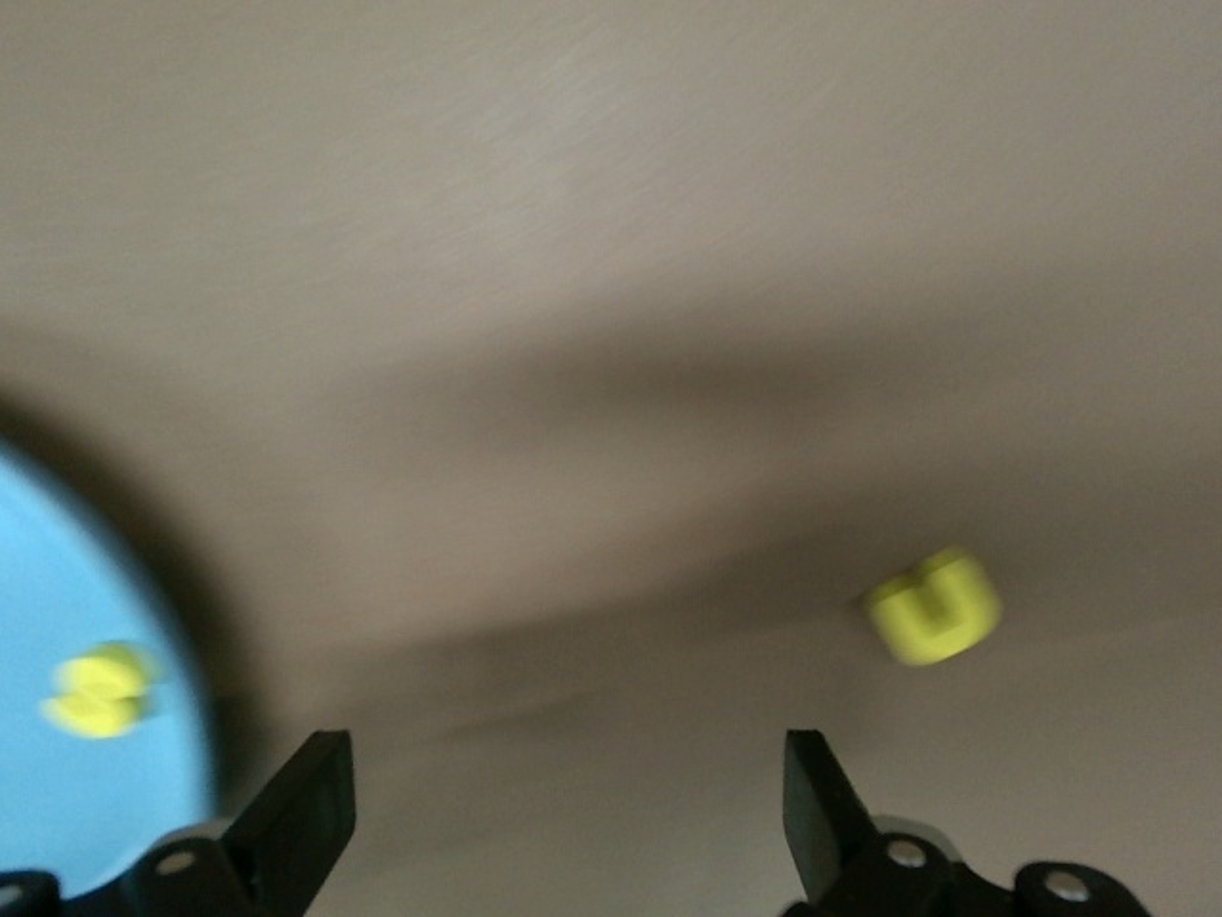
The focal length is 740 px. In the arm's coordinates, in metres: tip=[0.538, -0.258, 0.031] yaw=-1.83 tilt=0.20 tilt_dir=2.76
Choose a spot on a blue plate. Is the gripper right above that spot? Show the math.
Blue plate: at (86, 801)
Spot straight below the gripper: (581, 658)
Gap right in the picture ~ -0.140 m
Gap up in the picture ~ -0.039 m
Picture right, in the arm's axes = (cos(yaw), sin(yaw)) = (cos(-1.83), sin(-1.83)) = (-0.256, -0.967)
Picture up, in the arm's axes = (-sin(yaw), cos(yaw)) = (0.967, -0.256)
Move = gap right * picture right + gap up * picture up = -0.140 * (-0.256, -0.967) + (-0.039) * (0.967, -0.256) = (-0.002, 0.145) m
Goal = tip + move = (0.538, -0.258) + (-0.002, 0.145) = (0.536, -0.113) m
Distance to move = sqrt((-0.002)**2 + 0.145**2) = 0.145 m
Lined up (within 0.02 m)? 0.145 >= 0.02, so no
